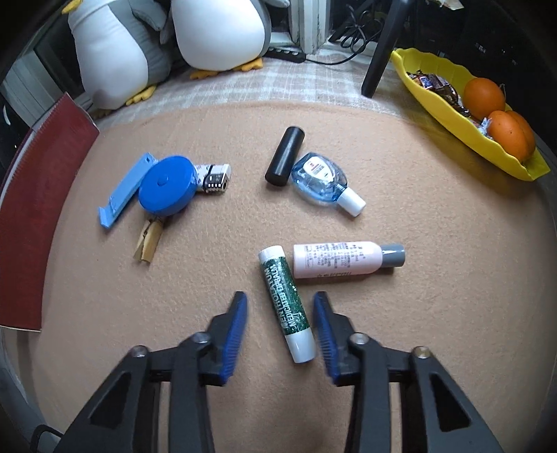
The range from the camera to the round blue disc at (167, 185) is 13.6 centimeters.
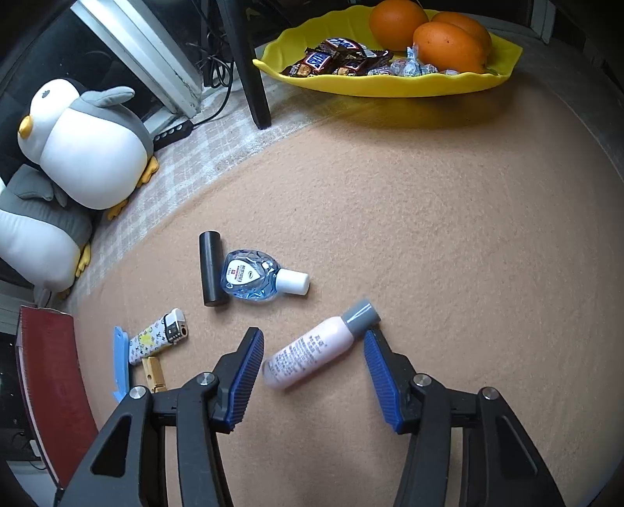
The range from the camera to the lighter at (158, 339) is 15.4 centimeters.
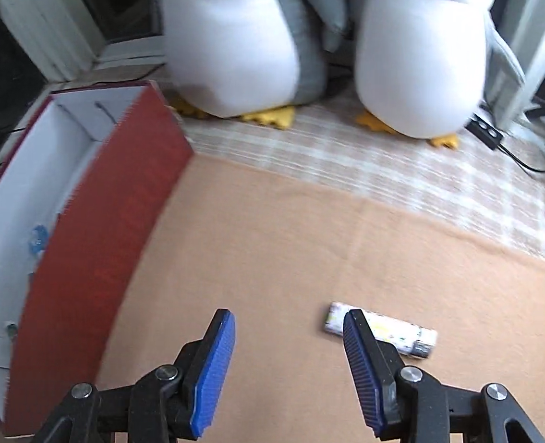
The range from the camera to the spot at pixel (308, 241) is 23.8 centimeters.
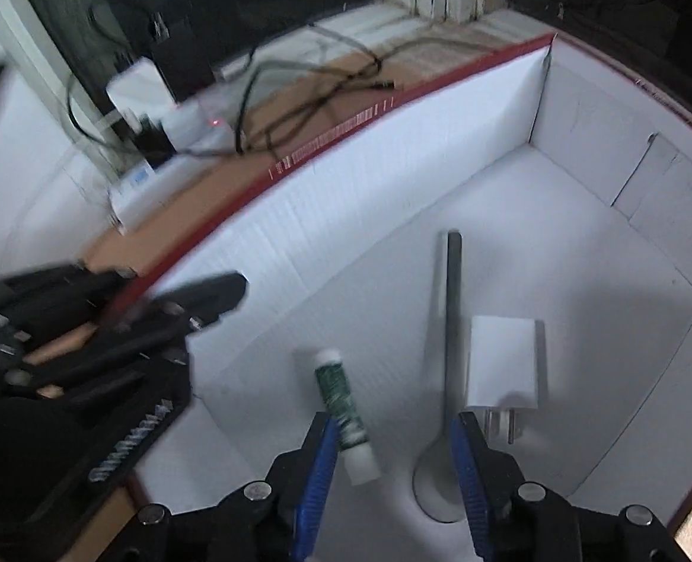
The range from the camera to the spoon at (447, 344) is 19.0 centimeters.
